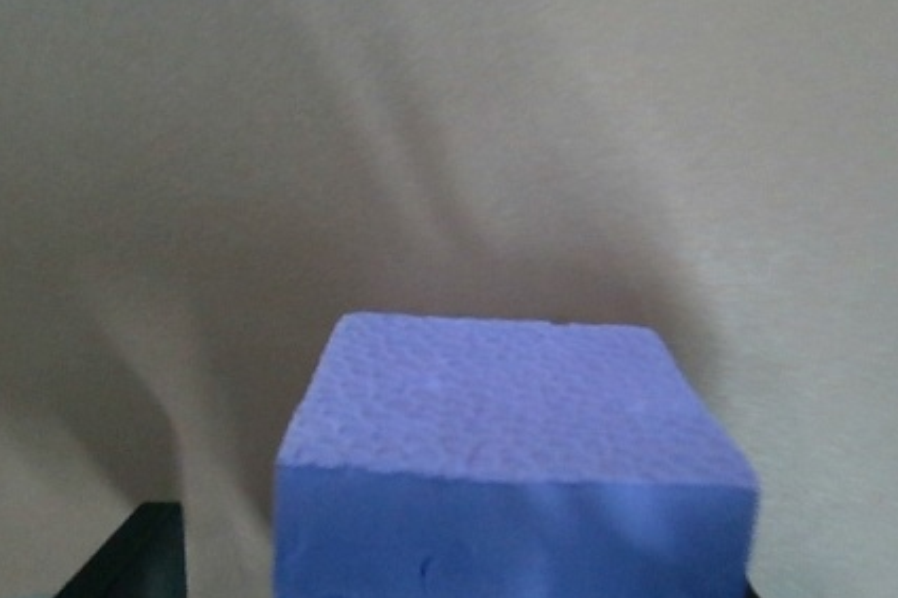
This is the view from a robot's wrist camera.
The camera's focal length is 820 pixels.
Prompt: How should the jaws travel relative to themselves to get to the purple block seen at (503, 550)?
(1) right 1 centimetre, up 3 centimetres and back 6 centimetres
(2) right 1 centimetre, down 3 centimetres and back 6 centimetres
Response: (1) right 1 centimetre, up 3 centimetres and back 6 centimetres

